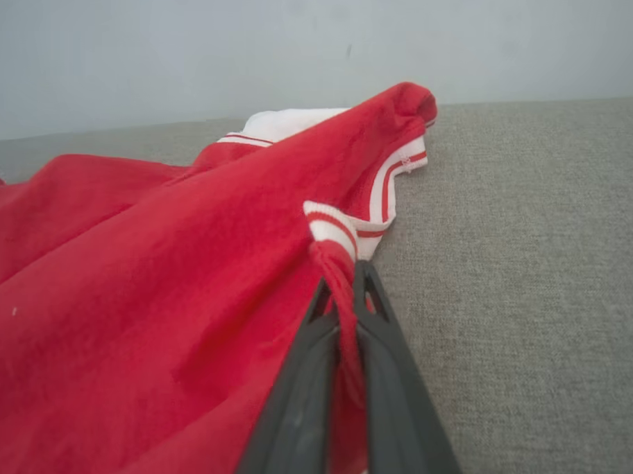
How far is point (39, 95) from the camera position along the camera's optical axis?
547 mm

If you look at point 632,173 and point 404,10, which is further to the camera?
point 404,10

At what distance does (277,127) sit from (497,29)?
0.956 ft

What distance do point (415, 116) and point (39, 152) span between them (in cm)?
34.7

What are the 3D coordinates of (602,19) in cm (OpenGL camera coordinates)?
(30.3, 23.4, -31.5)

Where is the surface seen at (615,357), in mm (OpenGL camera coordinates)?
(113, -46, -115)

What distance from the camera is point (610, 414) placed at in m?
0.104

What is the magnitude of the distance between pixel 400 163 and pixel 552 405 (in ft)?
0.441

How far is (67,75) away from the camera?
51.0cm

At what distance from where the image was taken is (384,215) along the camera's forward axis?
0.571 feet

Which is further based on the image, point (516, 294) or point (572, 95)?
point (572, 95)

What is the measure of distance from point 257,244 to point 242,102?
0.387 meters

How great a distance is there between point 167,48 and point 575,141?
470mm

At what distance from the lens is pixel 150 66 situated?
0.475m

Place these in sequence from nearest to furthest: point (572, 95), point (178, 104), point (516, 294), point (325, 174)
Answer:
point (516, 294)
point (325, 174)
point (572, 95)
point (178, 104)

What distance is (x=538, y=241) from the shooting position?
0.510 feet

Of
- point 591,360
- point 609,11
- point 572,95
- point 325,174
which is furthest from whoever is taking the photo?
point 572,95

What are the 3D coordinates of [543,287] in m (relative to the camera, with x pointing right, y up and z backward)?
(0.100, -0.022, -0.139)

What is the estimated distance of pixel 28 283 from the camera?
0.493ft

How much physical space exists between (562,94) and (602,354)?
0.396 metres

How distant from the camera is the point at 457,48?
0.375m

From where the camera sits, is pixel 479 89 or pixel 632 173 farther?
pixel 479 89

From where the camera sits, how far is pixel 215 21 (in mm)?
414
